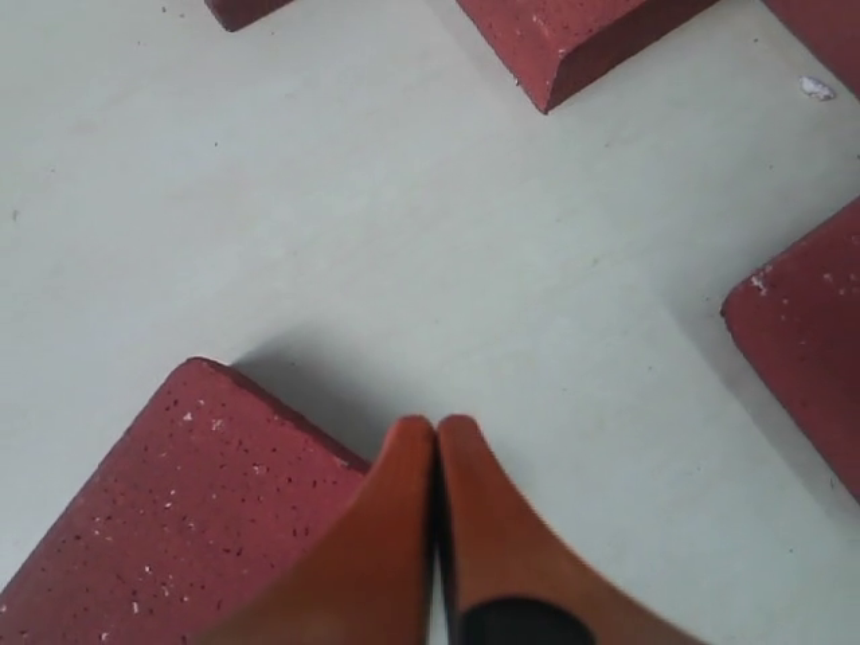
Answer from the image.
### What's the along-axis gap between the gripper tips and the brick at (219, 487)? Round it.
0.10 m forward.

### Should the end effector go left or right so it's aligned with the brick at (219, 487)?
Hmm, left.

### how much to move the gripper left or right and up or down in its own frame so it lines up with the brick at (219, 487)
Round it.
Go 0.08 m left and 0.08 m down.

